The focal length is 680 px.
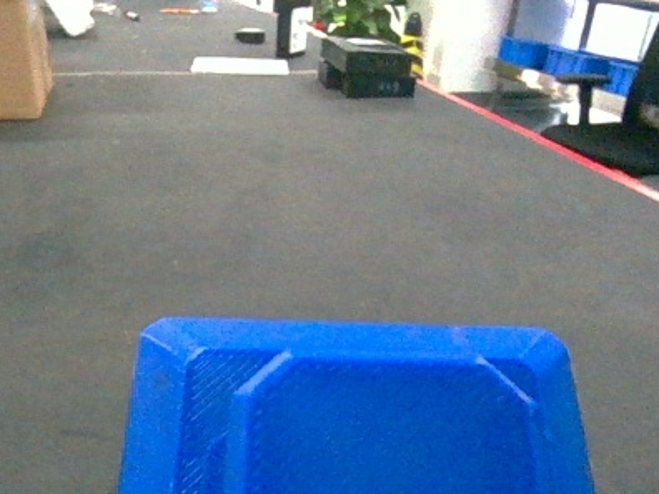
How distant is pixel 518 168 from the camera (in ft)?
3.244

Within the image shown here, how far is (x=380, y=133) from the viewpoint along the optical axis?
1.104m

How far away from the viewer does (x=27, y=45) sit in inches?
39.36

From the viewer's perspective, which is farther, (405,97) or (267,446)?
(405,97)

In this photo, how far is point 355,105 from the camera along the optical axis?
4.128 ft

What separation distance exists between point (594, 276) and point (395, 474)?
67.1cm

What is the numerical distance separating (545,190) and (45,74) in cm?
84.0

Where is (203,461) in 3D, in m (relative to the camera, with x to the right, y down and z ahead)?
(-0.012, 0.020, 0.062)

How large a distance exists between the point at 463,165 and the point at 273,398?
952 millimetres

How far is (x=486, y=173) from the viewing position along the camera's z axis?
96.4cm

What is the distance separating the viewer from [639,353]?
556 millimetres

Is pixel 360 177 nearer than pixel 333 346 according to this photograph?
No

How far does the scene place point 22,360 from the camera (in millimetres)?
470

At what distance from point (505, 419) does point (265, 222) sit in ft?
2.263

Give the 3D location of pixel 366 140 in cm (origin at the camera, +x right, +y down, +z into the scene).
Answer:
(5.4, -16.0, 106.1)

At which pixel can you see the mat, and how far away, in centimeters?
[55,240], 66.1 centimeters

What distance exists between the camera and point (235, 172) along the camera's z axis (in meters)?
0.892

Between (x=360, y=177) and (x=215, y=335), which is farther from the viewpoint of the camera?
(x=360, y=177)
